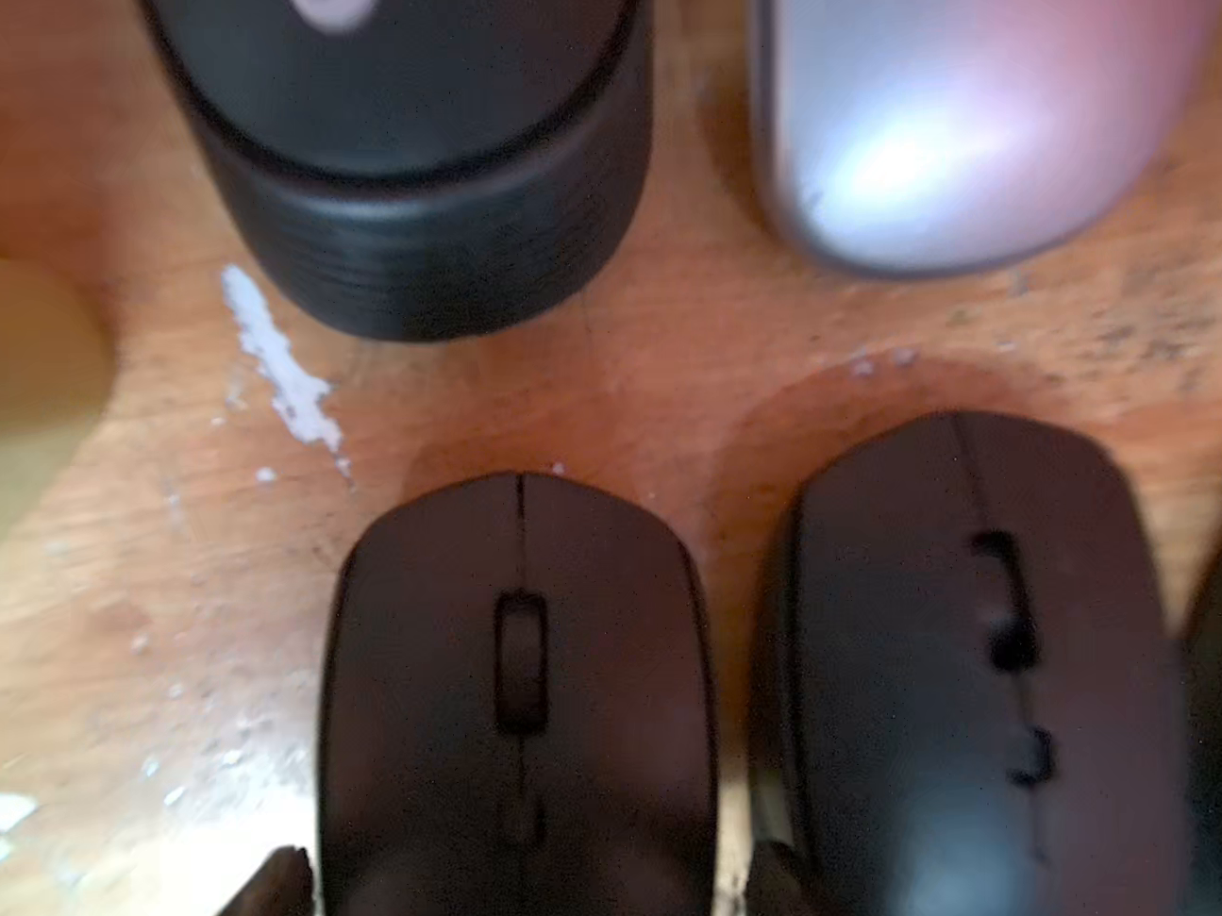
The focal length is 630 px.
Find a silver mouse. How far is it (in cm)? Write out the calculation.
Position in the image: (964, 99)
Endpoints: (752, 122), (1172, 122)
Size in the image = 1172 - 752 = 420 px
Actual size ~ 5.4 cm
Depth = focal length * actual size / size in the image = 630 * 5.4 / 420 = 8.1 cm
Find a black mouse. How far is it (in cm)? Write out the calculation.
Position in the image: (518, 724)
Endpoints: (319, 786), (714, 786)
Size in the image = 714 - 319 = 395 px
Actual size ~ 5.3 cm
Depth = focal length * actual size / size in the image = 630 * 5.3 / 395 = 8.5 cm
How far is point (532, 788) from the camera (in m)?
0.08
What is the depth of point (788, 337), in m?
0.10
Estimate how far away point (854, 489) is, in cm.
9.0
